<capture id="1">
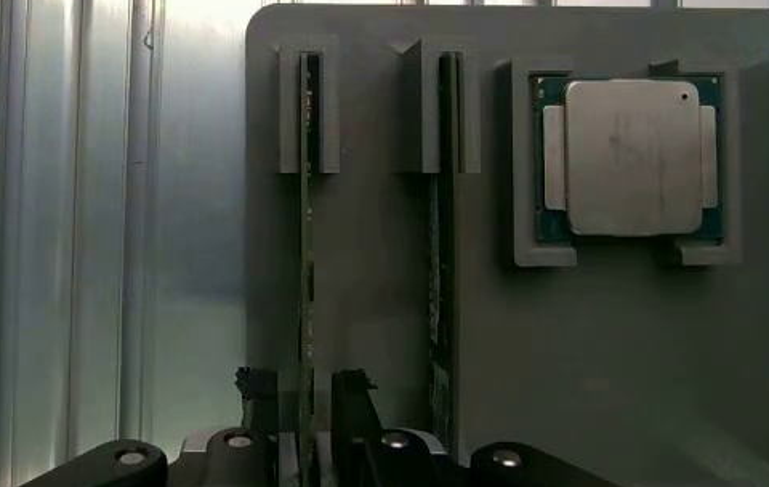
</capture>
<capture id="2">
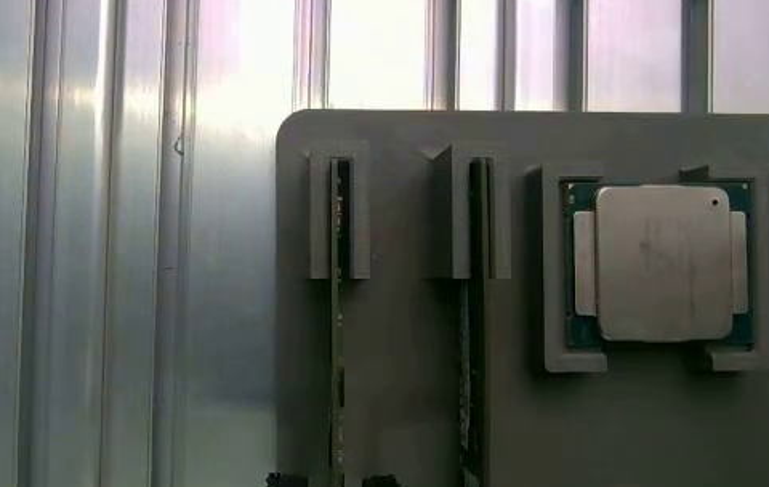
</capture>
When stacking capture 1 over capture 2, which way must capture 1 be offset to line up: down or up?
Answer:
down
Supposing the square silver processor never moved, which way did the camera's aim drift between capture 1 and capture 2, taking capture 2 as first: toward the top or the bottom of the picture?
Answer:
the bottom
